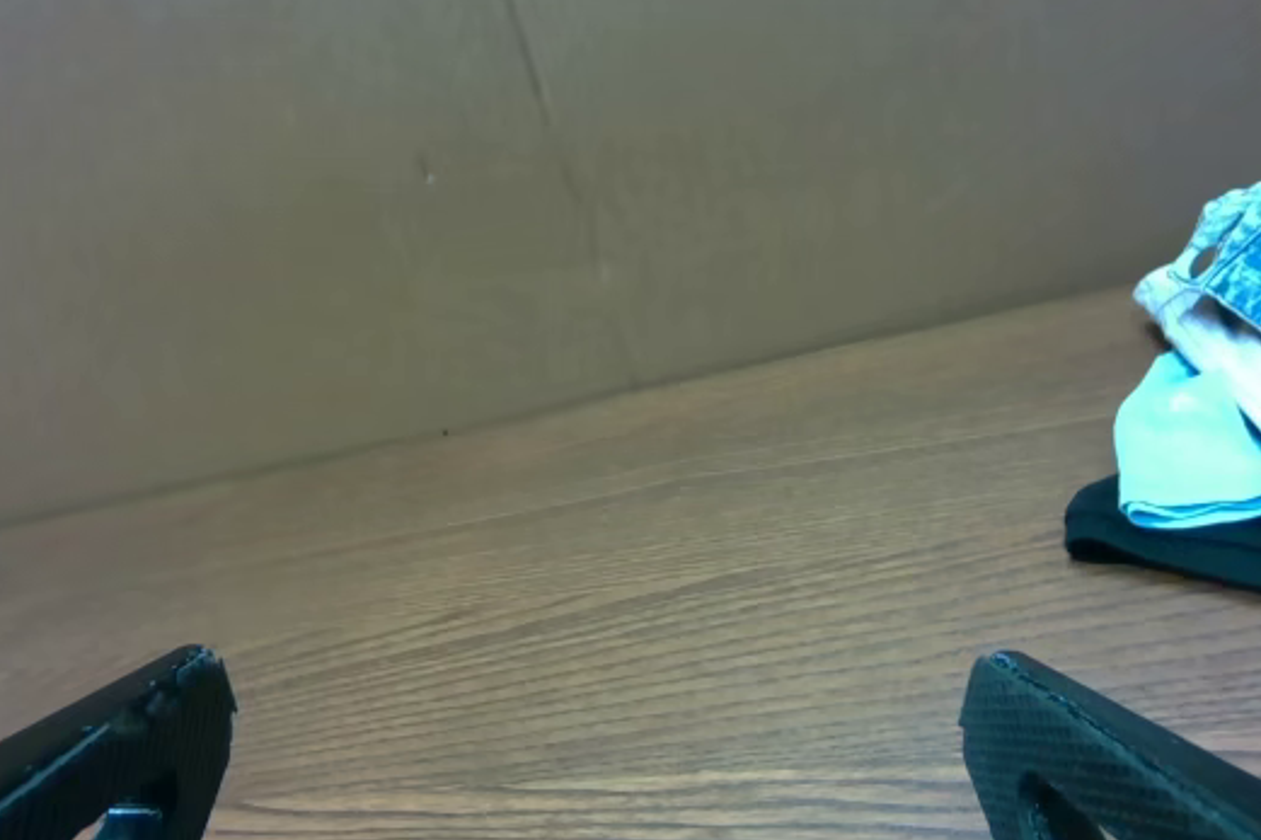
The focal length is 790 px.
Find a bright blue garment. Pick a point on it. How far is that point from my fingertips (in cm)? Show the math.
Where the fingertips would meet: pixel (594, 692), depth ≈ 9.5 cm
Bright blue garment: pixel (1201, 470), depth ≈ 32.0 cm
Ahead = object depth - fingertip depth = 32.0 - 9.5 = 22.5 cm
Right of the fingertips ≈ 25.0 cm
Down from the fingertips ≈ -0.7 cm
Distance = sqrt(ahead^2 + right^2 + down^2) = sqrt(22.5^2 + 25.0^2 + (-0.7)^2) = 33.6 cm
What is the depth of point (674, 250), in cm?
59.3
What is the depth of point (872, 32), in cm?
50.0
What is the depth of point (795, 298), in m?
0.60
